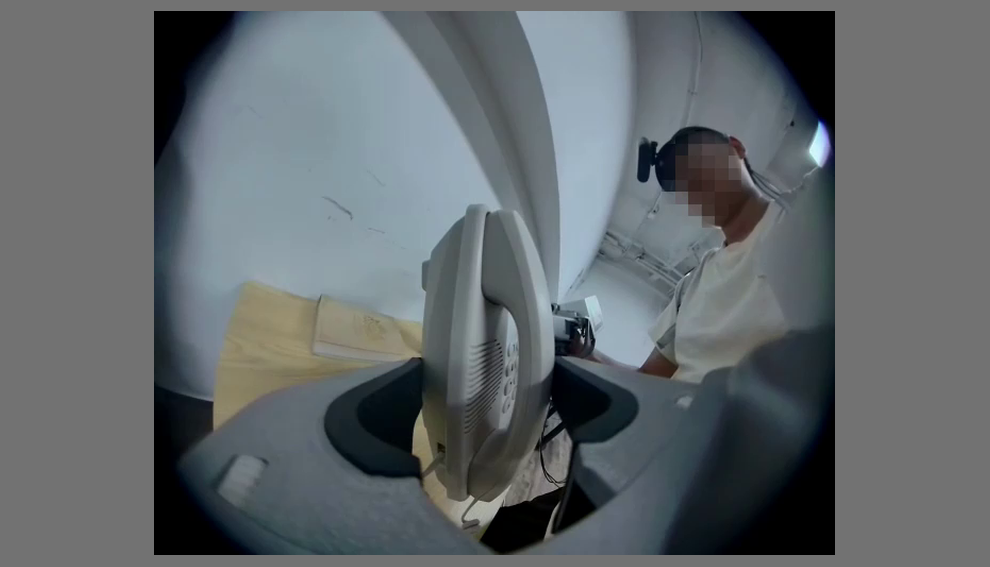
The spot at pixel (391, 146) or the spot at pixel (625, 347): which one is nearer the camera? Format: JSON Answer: {"estimate": "spot at pixel (391, 146)"}
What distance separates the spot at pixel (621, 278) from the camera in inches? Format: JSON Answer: {"estimate_in": 113.5}
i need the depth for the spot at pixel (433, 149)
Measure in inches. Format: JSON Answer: {"estimate_in": 12.9}
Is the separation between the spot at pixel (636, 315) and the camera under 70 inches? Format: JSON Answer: {"estimate": false}
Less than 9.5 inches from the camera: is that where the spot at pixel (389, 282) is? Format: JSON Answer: {"estimate": false}
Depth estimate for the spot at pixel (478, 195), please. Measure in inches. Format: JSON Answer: {"estimate_in": 20.2}
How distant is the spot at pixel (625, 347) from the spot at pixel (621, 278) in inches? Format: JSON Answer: {"estimate_in": 55.9}
